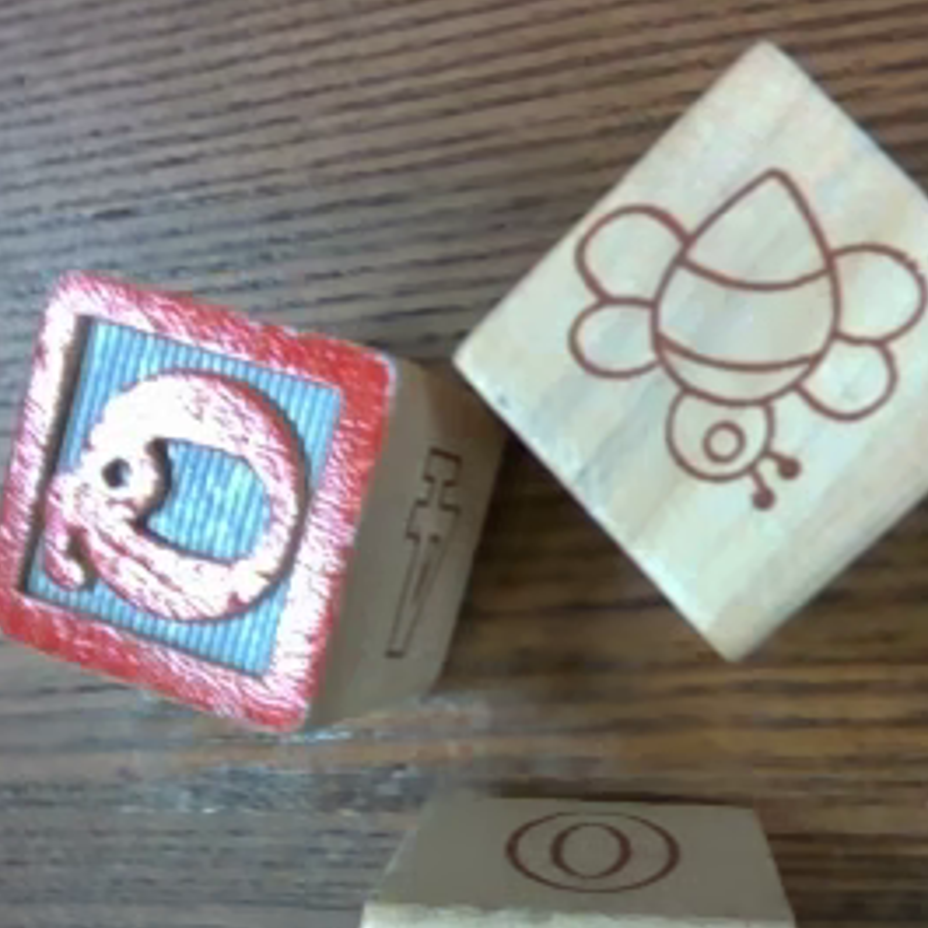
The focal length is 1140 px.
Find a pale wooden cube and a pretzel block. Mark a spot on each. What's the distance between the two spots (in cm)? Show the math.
Pale wooden cube: pixel (768, 344), depth ≈ 7.6 cm
Pretzel block: pixel (253, 467), depth ≈ 8.4 cm
Difference in the image plane ≈ 3.7 cm
Depth difference = 8.4 − 7.6 = 0.8 cm
Straight-line distance = √(difference in the image plane² + depth difference²) = √(3.7² + 0.8²) = 3.8 cm
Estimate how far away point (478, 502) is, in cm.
10.7
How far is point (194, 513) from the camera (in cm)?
8.6
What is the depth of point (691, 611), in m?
0.078
